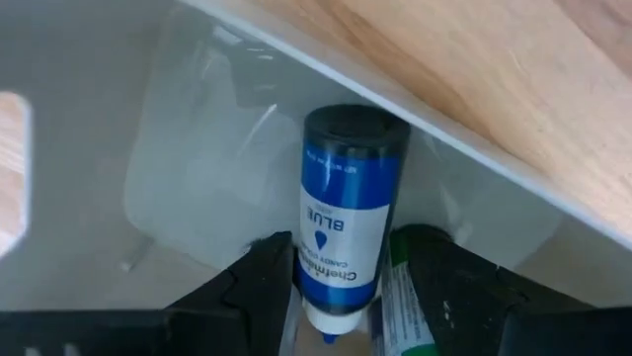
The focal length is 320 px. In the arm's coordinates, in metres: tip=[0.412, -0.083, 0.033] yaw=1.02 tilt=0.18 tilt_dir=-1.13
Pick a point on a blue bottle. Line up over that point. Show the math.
Blue bottle: pixel (346, 212)
Going straight down, the gripper lands at: (348, 236)
Offset right in the image ~ -0.001 m
Offset up in the image ~ 0.019 m
Image right, in the arm's axes = (cos(yaw), sin(yaw)) = (cos(1.02), sin(1.02)) = (0.523, 0.852)
Image up, in the arm's axes = (-sin(yaw), cos(yaw)) = (-0.852, 0.523)
Move = offset right * image right + offset up * image up = -0.001 * (0.523, 0.852) + 0.019 * (-0.852, 0.523) = (-0.017, 0.009) m
Goal = tip + move = (0.412, -0.083) + (-0.017, 0.009) = (0.395, -0.074) m
Distance to move = sqrt((-0.017)**2 + 0.009**2) = 0.019 m
Lined up before moving (within 0.02 m)? 0.019 < 0.02, so yes
